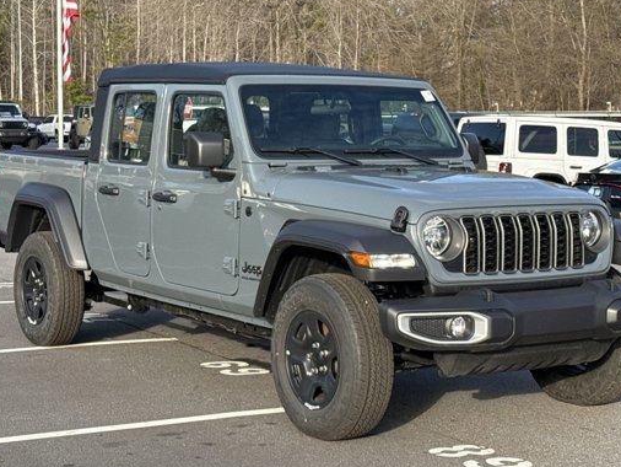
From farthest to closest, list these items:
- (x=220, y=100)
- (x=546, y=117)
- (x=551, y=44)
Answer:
(x=551, y=44) → (x=546, y=117) → (x=220, y=100)

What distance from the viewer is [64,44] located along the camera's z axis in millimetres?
38304

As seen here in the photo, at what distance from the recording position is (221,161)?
743cm

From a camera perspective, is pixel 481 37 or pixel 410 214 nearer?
pixel 410 214

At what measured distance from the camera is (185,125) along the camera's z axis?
8.17 m

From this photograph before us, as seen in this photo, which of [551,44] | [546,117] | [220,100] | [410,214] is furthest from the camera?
[551,44]

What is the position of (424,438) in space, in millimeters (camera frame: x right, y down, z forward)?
(608, 1094, 6824)

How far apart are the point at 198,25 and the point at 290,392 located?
32.9m

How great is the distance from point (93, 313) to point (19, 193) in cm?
170

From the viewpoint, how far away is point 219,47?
39514mm

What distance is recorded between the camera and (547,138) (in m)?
22.3

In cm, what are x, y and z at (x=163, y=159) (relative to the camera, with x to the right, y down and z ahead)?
(-95, -48, 824)

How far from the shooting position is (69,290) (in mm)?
9144

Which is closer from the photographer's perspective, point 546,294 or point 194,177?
point 546,294

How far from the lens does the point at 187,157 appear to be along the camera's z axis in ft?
24.7

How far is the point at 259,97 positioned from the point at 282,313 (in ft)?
5.15

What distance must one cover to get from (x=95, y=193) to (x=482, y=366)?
3515mm

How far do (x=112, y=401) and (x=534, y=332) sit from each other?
270 cm

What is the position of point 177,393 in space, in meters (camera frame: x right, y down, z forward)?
(-0.82, 0.99, 7.91)

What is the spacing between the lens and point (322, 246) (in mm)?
6618

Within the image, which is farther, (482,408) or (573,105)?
(573,105)

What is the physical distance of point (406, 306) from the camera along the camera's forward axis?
626 cm

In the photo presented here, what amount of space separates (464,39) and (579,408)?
202ft
